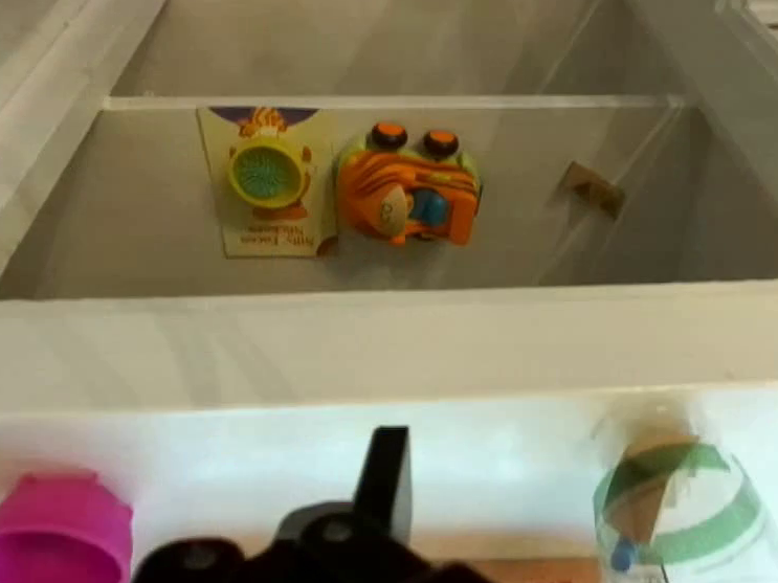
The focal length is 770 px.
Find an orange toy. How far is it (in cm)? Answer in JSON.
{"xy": [409, 189], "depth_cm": 63.2}
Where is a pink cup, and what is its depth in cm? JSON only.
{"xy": [50, 548], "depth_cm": 33.0}
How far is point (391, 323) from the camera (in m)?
0.337
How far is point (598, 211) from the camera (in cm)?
70.1
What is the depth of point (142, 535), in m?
0.353
